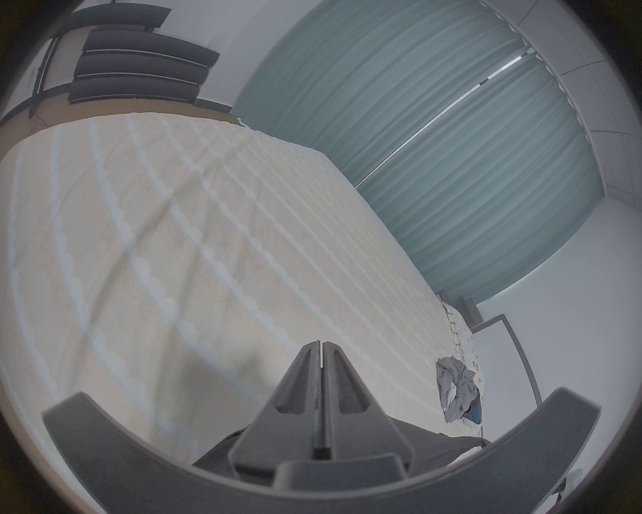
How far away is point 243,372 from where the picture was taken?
0.516 ft

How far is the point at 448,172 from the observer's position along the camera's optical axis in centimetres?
108.5

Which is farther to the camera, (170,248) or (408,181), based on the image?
(408,181)

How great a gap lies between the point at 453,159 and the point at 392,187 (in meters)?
0.557

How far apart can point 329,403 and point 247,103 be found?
234.7 cm

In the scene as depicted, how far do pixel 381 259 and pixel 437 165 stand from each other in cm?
109.6

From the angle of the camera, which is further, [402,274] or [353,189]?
[353,189]

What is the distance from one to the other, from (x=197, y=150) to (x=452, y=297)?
6.954 ft

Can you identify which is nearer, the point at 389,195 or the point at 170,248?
the point at 170,248

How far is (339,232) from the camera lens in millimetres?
519

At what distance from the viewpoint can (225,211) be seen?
256 millimetres

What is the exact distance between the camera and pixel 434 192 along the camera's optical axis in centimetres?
119.2

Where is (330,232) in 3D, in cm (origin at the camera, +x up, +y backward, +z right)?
(6.8, -47.4, 2.9)

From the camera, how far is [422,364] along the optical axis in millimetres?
443

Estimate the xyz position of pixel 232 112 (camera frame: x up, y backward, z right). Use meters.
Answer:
(1.693, -1.532, -1.021)

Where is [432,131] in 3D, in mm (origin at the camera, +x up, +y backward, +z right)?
(971, -1006, 873)

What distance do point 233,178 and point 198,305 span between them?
266 millimetres

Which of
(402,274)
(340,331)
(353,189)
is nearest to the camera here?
(340,331)

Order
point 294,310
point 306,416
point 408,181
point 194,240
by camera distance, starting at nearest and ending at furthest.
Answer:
point 306,416 → point 194,240 → point 294,310 → point 408,181

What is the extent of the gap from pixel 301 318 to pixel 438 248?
5.070ft

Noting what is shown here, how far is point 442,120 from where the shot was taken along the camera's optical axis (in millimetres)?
934

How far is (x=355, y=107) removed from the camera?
3.726ft

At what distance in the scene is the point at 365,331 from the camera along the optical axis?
34.4 centimetres
